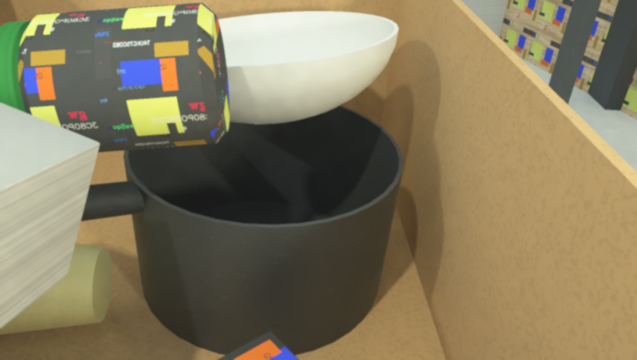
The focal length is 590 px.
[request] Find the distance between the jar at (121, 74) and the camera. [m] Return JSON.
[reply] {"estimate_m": 0.292}
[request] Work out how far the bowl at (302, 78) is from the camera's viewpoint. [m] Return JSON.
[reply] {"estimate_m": 0.374}
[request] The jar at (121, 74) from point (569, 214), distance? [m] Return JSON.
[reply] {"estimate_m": 0.220}
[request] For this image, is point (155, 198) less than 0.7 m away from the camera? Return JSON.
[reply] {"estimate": true}
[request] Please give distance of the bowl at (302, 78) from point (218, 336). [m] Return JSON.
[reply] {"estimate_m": 0.182}
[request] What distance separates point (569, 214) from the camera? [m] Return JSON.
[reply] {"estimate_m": 0.261}
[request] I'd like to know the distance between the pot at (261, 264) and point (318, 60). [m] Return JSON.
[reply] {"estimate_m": 0.132}
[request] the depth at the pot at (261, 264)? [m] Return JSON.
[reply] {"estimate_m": 0.364}
